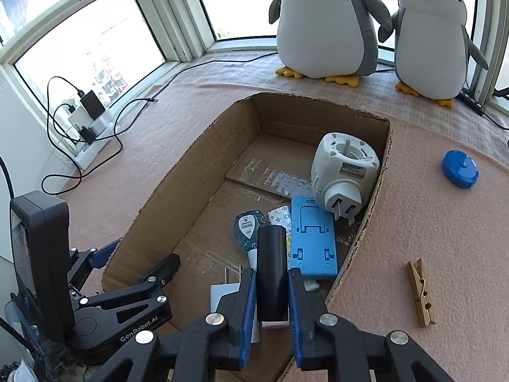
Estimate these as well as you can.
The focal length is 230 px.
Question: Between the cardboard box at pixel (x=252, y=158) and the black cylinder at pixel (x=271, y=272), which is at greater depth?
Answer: The cardboard box

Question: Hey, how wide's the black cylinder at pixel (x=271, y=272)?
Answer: ~1.6 cm

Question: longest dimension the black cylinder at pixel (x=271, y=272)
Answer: ~5.0 cm

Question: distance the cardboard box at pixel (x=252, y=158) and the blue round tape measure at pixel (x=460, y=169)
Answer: ~24.3 cm

